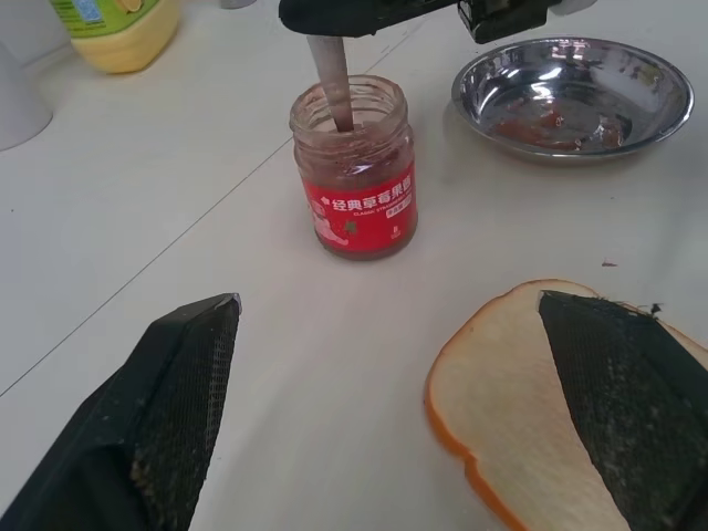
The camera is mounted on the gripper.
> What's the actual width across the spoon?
Roughly 1.3 cm
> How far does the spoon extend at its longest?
Roughly 4.2 cm
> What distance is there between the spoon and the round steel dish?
Roughly 20.9 cm
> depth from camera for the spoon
Roughly 19.7 cm
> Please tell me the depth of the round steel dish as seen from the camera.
Roughly 26.9 cm
